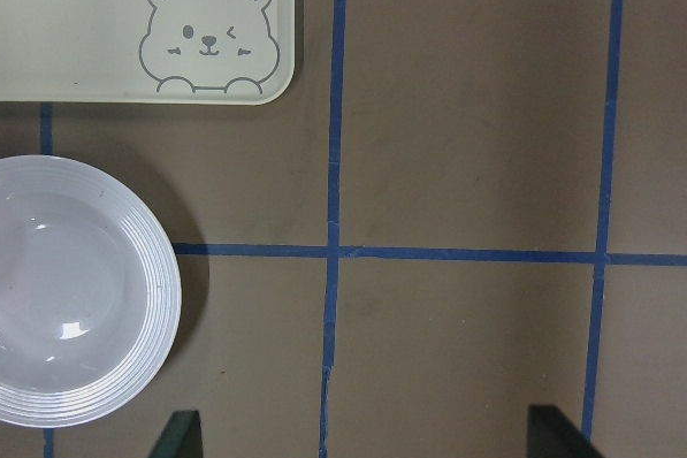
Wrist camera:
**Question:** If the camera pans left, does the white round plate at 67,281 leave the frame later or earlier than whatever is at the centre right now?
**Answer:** later

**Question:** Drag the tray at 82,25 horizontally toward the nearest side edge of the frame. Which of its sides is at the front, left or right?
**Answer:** left

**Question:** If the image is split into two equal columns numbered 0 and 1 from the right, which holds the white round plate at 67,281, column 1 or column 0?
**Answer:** column 1

